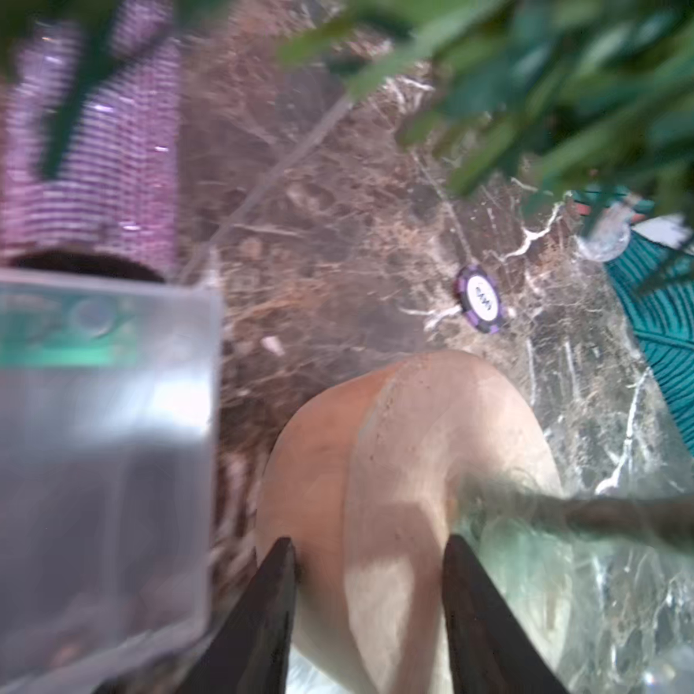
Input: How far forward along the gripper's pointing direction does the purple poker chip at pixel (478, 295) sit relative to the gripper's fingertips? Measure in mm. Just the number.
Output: 151
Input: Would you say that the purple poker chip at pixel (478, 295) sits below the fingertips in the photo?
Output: no
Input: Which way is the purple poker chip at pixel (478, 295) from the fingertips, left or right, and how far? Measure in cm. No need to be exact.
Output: right: 7
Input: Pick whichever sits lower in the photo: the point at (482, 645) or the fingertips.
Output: the point at (482, 645)
